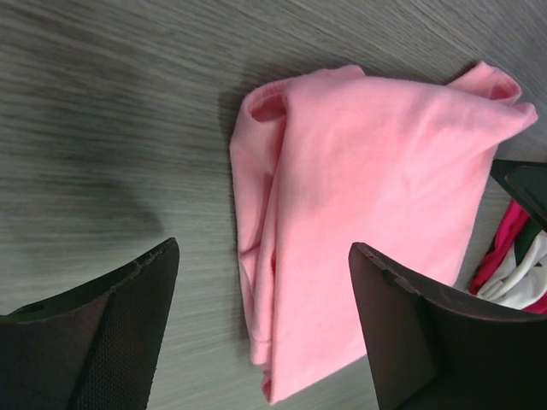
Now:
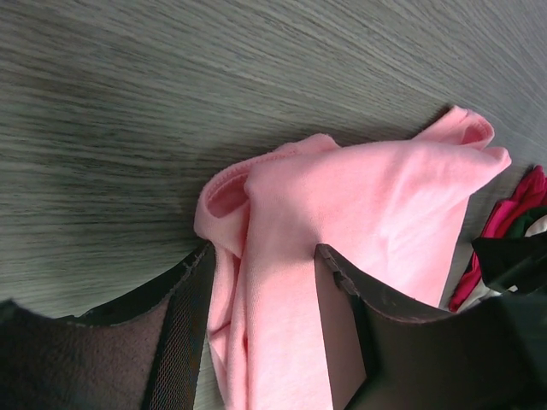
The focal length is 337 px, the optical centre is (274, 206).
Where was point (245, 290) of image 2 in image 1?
[277, 207]
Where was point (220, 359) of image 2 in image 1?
[249, 279]
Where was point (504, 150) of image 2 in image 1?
[531, 106]
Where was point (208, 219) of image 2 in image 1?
[248, 126]
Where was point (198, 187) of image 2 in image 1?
[239, 100]
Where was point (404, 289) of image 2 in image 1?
[426, 244]
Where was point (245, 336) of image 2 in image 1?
[274, 255]
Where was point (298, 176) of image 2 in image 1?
[331, 93]
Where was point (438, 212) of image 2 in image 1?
[462, 162]
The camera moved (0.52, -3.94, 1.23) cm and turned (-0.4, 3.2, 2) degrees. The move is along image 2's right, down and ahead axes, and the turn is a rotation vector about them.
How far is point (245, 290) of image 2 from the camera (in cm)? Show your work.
Match in image 1: (277, 207)
Lens distortion: small
Without the rotation = (277, 207) rotated by (0.4, -3.2, -2) degrees = (258, 205)
Parallax in y = 205 - 290 = -85 px
Pixels from centre = 205 - 206 = -1 px
Depth = (focal length * move down - pixels from centre * move ahead) / parallax = (337 * (-3.94) - (-1) * 1.23) / (-85) = (-1327.78 - (-1.23)) / (-85) = -1326.55 / (-85) = 15.6 cm
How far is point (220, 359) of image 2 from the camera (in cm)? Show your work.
Match in image 1: (249, 279)
Lens distortion: small
Without the rotation = (249, 279) rotated by (0.4, -3.2, -2) degrees = (233, 278)
Parallax in y = 278 - 359 = -81 px
Pixels from centre = 278 - 206 = 72 px
Depth = (focal length * move down - pixels from centre * move ahead) / parallax = (337 * (-3.94) - 72 * 1.23) / (-81) = (-1327.78 - 88.56) / (-81) = -1416.34 / (-81) = 17.5 cm
